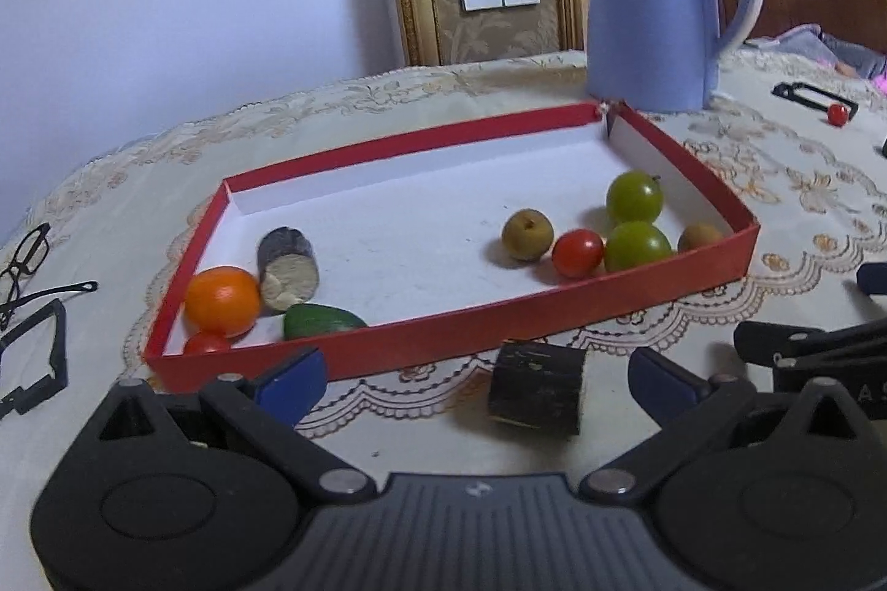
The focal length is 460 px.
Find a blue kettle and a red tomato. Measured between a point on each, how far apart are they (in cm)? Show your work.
Blue kettle: at (656, 43), depth ≈ 39.5 cm
Red tomato: at (577, 254), depth ≈ 22.4 cm
Gap in the image plane ≈ 23.4 cm
Depth gap = 39.5 - 22.4 = 17.1 cm
Distance = sqrt(gap in the image plane^2 + depth gap^2) = sqrt(23.4^2 + 17.1^2) = 29.0 cm
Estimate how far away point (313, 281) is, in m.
0.233
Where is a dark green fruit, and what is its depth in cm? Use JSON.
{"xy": [305, 320], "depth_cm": 18.5}
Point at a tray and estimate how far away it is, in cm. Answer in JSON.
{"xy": [403, 218], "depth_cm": 29.5}
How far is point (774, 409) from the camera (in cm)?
7.5
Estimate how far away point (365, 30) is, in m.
0.868
